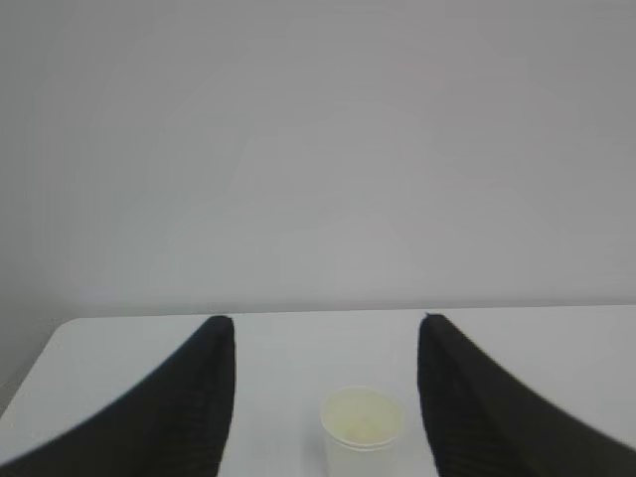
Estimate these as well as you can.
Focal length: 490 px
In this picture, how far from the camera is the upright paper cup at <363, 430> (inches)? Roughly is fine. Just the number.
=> 19
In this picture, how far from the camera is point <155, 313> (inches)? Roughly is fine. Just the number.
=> 29
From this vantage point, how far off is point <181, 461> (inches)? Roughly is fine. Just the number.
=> 3
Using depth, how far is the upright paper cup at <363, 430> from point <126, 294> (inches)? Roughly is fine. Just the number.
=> 16
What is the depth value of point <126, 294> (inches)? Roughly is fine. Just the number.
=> 28
